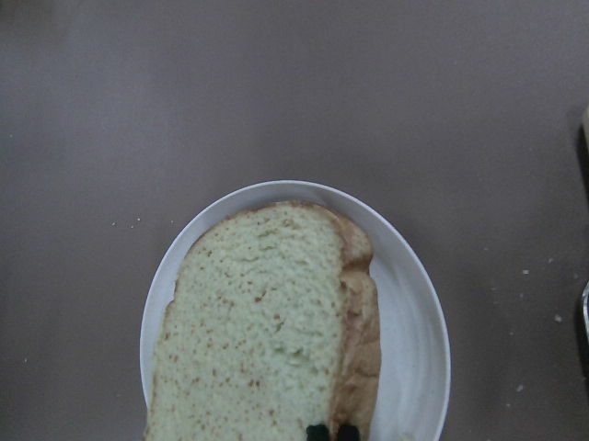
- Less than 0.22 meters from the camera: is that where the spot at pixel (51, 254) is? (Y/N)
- N.
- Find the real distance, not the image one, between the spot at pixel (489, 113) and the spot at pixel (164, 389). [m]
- 0.24 meters.
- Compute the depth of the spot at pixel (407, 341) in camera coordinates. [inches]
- 9 inches.
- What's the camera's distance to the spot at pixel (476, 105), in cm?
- 25 centimeters.
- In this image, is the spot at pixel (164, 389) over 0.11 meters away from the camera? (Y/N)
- Y.
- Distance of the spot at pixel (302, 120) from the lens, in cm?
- 30 centimeters.
